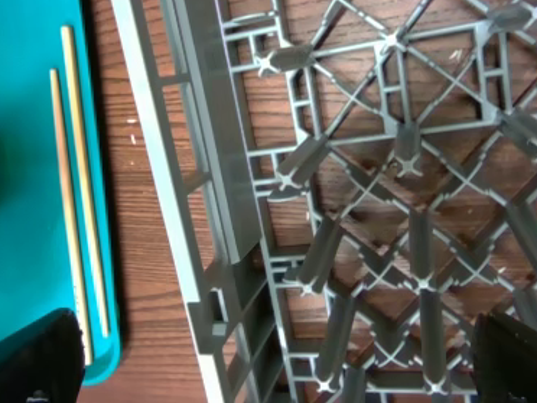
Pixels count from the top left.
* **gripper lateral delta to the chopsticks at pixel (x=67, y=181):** 15.9 centimeters to the left.
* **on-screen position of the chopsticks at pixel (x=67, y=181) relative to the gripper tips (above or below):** Above.
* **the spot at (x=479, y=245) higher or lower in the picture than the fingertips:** Higher.
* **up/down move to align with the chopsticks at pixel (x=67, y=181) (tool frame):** 8.6 centimeters down.
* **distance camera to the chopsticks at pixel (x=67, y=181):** 35.0 centimeters.
